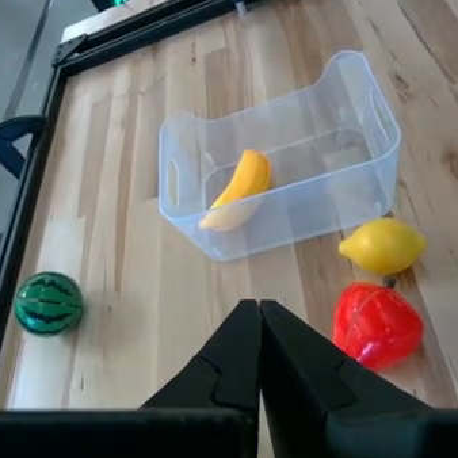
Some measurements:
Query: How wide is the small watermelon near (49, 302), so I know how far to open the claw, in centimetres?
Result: 6.0 cm.
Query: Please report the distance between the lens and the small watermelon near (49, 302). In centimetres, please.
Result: 40.1 cm.
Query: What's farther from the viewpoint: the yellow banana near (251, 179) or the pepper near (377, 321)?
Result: The yellow banana.
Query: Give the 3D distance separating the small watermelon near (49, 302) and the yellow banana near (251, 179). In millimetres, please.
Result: 218 mm.
